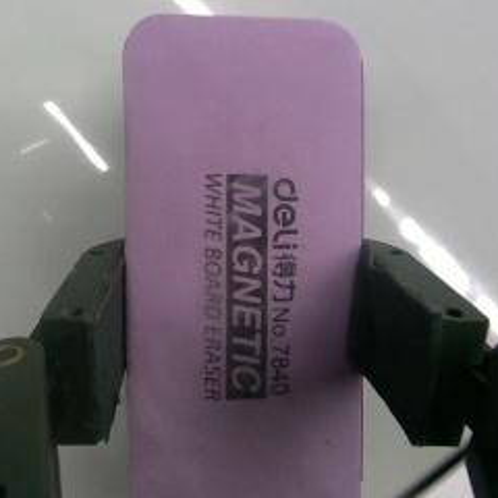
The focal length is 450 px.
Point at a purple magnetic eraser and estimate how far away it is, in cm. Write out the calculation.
Pixel: (245, 86)
Endpoints: (127, 257), (355, 257)
Apparent span = 355 − 127 = 228 px
Actual span ≈ 4.4 cm
Depth = focal length × actual span / apparent span = 450 × 4.4 / 228 = 8.7 cm
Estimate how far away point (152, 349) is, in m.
0.087
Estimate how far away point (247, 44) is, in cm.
8.4
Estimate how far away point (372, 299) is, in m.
0.083
